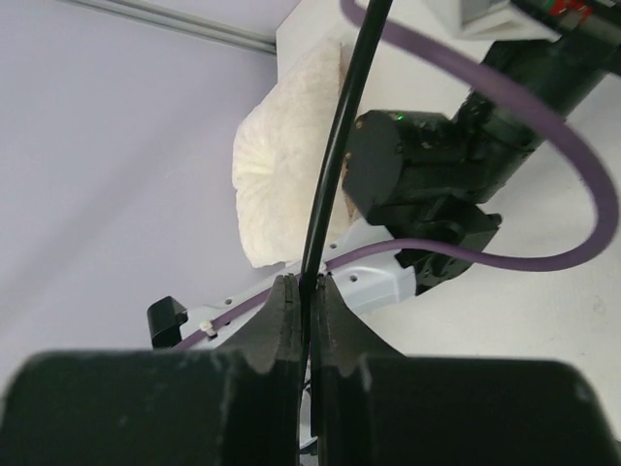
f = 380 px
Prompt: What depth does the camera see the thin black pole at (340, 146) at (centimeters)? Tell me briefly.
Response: The thin black pole at (340, 146) is at a depth of 11.0 cm.

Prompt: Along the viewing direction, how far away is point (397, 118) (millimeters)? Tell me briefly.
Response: Point (397, 118) has a depth from the camera of 203 mm.

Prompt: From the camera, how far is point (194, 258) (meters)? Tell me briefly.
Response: The camera sees point (194, 258) at a depth of 0.810 m.

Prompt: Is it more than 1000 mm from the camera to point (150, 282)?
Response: No.

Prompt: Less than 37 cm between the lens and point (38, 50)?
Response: No.

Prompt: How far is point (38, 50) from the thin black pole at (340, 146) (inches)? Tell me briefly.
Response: Point (38, 50) and the thin black pole at (340, 146) sit about 32.4 in from each other.

